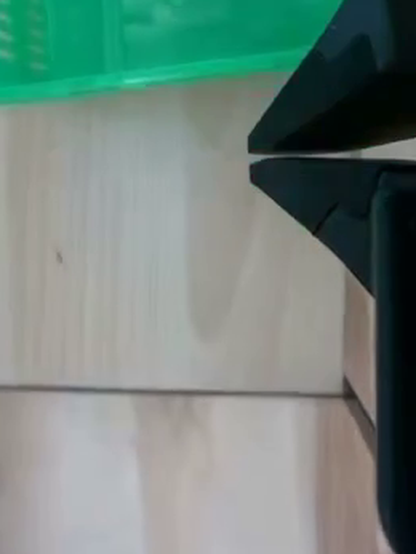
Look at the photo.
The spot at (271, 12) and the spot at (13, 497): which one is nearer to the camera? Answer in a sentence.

That's the spot at (271, 12).

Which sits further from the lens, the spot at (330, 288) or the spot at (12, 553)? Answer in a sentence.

That would be the spot at (12, 553).

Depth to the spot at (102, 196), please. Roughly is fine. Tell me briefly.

About 0.24 meters.

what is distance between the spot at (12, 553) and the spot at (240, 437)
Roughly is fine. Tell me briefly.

Around 0.15 meters.

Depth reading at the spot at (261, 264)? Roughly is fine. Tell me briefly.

Close to 0.24 meters.

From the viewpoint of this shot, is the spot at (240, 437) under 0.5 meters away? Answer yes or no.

yes

